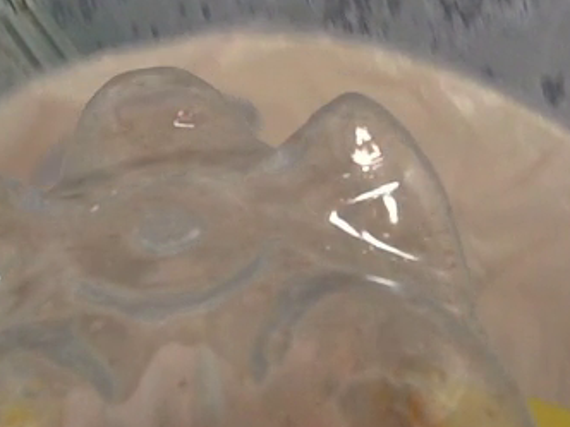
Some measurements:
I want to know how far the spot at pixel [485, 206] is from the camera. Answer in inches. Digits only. 10.1
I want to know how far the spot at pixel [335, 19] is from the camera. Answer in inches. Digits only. 14.7
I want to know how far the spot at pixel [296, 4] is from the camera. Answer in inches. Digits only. 15.4
